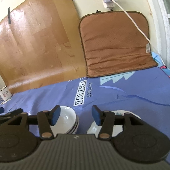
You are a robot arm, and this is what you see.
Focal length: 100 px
Operator: What is the direct line distance between the blue cloth located at <137, 104> and the point at <29, 20>?
Robot: 620 mm
Operator: Say how far the point at <127, 103> is from the point at <105, 3>.
Robot: 421 mm
Operator: checking depth order, the point at <105, 3> or the blue cloth located at <137, 104> nearer the camera?
Robot: the blue cloth located at <137, 104>
Operator: Q: distance between the point at <37, 92> and the point at <125, 67>?
Robot: 465 mm
